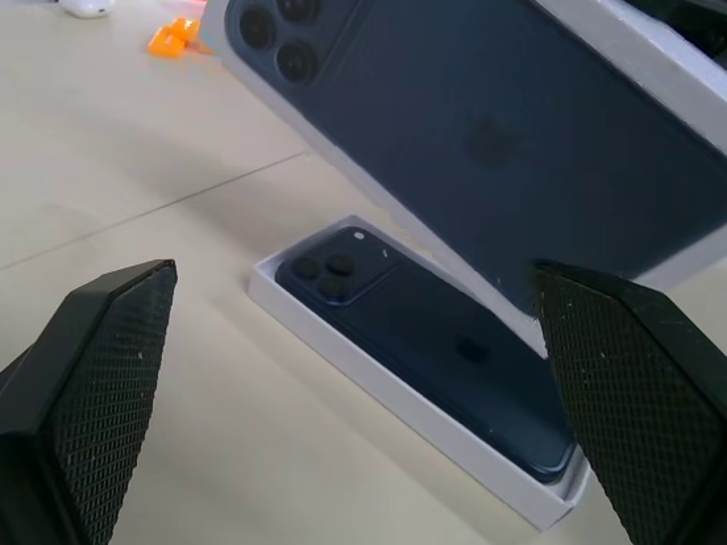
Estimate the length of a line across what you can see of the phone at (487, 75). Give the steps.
Actual size ≈ 7.0 cm
Edge pixels: (391, 194), (542, 9)
Apparent size = √((542 - 391)² + (194 - 9)²) = 239 px
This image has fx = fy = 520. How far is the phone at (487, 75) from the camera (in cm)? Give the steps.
Distance = focal length · actual size / apparent size = 520 · 7.0 / 239 = 15.2 cm
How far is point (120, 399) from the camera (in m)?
0.073
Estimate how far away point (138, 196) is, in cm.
29.9
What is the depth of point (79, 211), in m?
0.278
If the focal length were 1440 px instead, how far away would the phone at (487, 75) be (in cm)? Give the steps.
Distance = focal length · actual size / apparent size = 1440 · 7.0 / 239 = 42.2 cm
